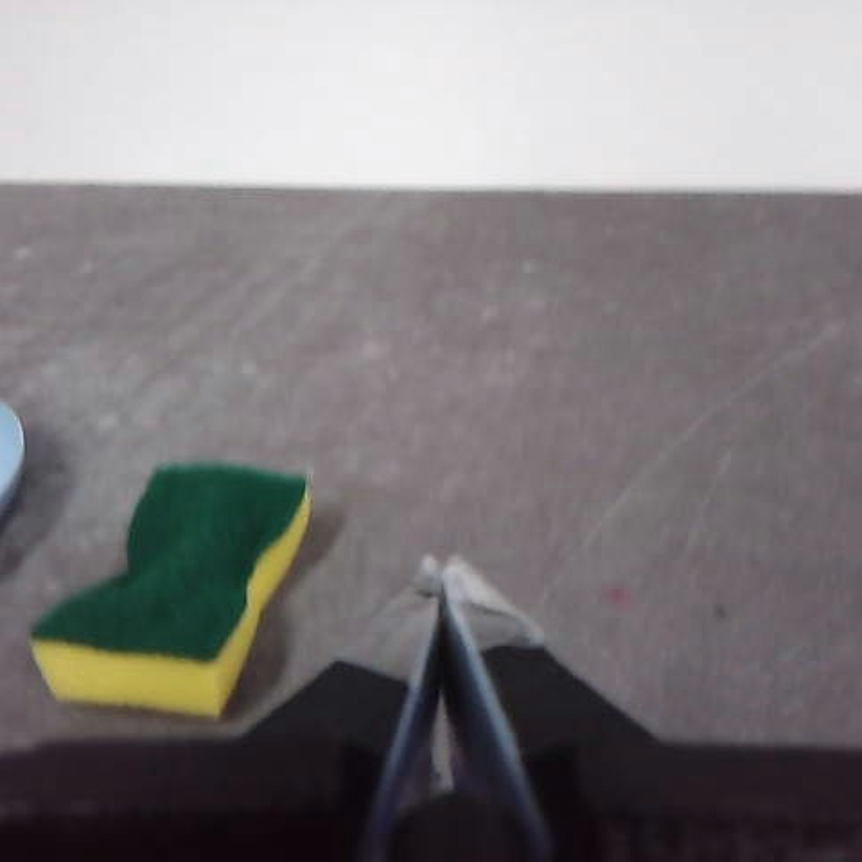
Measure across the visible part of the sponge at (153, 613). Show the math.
Actual size ≈ 10.0 cm
Edge pixels: (112, 704), (224, 463)
Apparent size = √((224 - 112)² + (704 - 463)²) = 266 px
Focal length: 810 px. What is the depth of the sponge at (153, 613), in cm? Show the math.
Depth = focal length · actual size / apparent size = 810 · 10.0 / 266 = 30.5 cm
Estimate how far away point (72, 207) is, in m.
0.788
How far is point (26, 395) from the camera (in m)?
0.472
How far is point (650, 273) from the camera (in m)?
0.578
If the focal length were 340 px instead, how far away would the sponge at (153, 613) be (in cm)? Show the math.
Depth = focal length · actual size / apparent size = 340 · 10.0 / 266 = 12.8 cm
